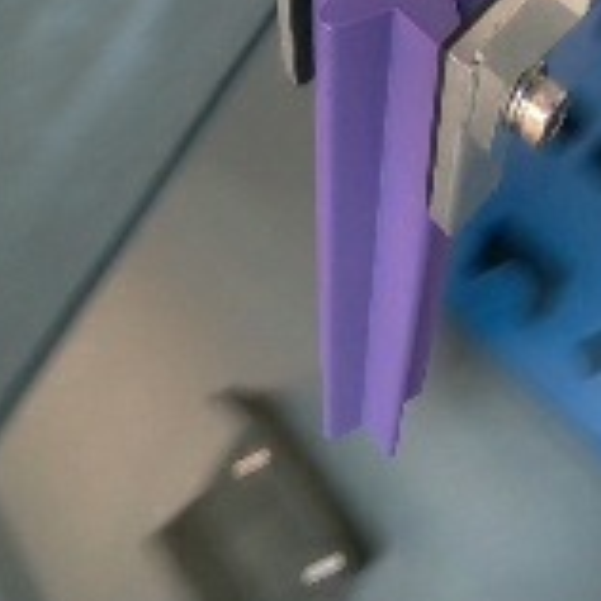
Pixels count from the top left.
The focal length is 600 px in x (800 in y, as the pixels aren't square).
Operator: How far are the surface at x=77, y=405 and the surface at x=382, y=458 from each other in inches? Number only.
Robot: 10.1
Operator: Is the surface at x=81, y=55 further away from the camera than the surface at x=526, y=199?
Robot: Yes
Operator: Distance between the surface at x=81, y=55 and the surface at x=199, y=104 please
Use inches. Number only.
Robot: 3.7
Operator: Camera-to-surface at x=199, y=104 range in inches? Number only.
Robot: 19.4
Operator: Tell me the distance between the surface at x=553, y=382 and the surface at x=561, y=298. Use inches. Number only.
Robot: 1.5
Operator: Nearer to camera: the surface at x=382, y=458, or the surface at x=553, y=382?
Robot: surface at x=553, y=382
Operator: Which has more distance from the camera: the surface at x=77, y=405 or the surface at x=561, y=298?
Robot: surface at x=77, y=405
